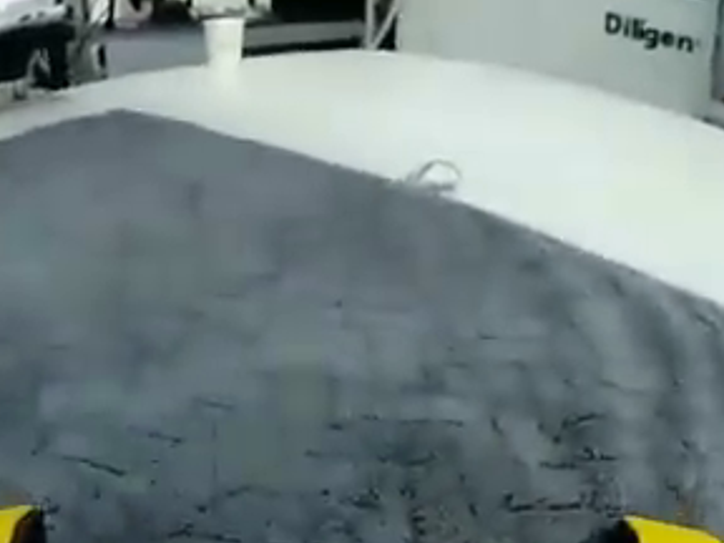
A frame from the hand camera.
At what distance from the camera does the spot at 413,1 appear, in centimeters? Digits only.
267.1
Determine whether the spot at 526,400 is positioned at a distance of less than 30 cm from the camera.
Yes
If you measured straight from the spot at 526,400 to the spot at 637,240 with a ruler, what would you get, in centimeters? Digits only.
17.7
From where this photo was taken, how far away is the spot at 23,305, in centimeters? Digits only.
18.9
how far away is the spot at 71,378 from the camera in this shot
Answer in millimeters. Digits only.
154
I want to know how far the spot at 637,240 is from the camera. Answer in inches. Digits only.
11.2
